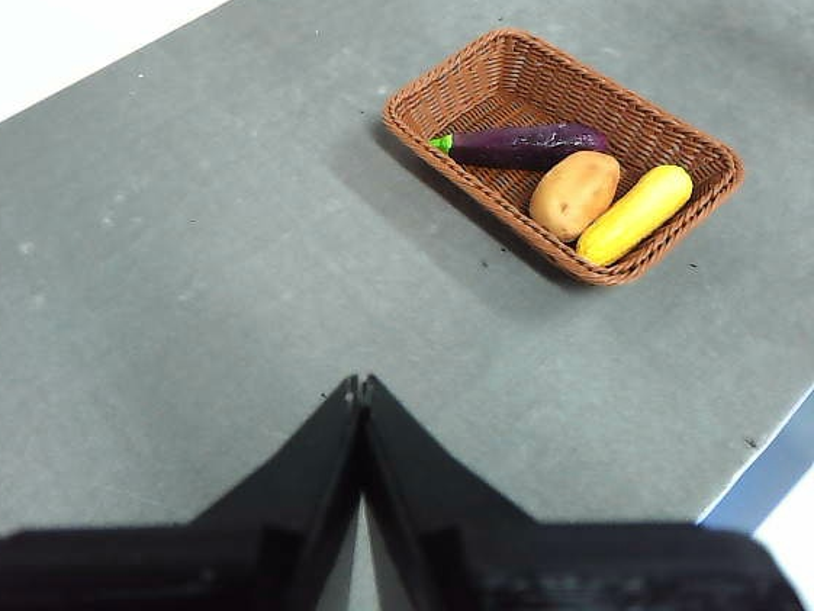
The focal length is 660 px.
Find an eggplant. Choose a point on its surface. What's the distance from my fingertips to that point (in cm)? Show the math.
Where the fingertips would meet: at (360, 397), depth ~ 13.3 cm
Eggplant: at (524, 144), depth ~ 62.9 cm
Ahead = object depth - fingertip depth = 62.9 - 13.3 = 49.6 cm
Right of the fingertips ~ 15.6 cm
Down from the fingertips ~ -14.1 cm
Total distance = sqrt(ahead**2 + right**2 + down**2) = sqrt(49.6**2 + 15.6**2 + (-14.1)**2) = 53.9 cm
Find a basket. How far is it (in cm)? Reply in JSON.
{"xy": [466, 73], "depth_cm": 69.1}
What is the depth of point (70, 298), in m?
0.627
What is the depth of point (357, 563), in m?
0.474
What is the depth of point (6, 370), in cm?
58.8
